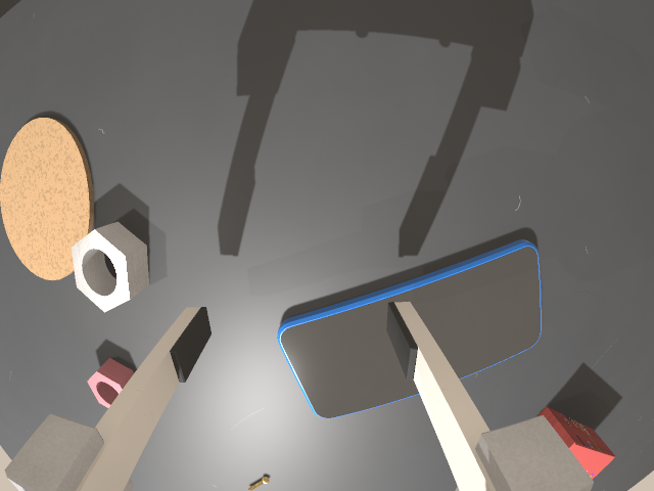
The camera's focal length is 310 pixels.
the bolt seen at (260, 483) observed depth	19 centimetres
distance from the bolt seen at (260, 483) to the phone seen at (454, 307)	19 centimetres
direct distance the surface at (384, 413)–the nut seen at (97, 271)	19 centimetres
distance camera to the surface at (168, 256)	14 centimetres
